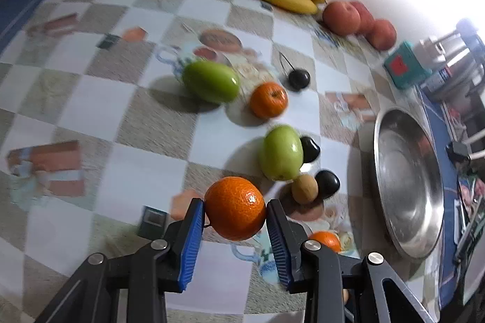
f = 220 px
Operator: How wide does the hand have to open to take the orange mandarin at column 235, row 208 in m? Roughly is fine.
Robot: ~0.03m
